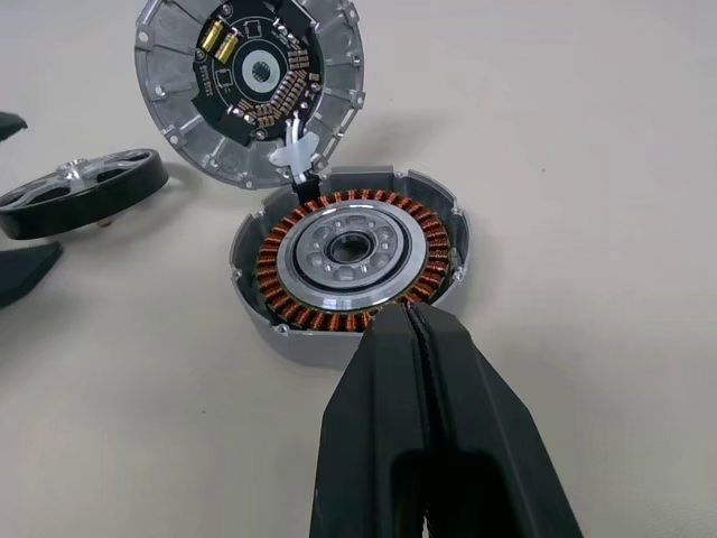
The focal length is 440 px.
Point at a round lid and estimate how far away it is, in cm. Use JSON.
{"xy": [252, 83], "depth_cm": 17.9}
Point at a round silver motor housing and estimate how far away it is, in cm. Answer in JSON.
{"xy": [309, 348], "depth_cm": 16.2}
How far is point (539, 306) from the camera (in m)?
0.172
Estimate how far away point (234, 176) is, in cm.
18.5
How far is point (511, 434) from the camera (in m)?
0.062
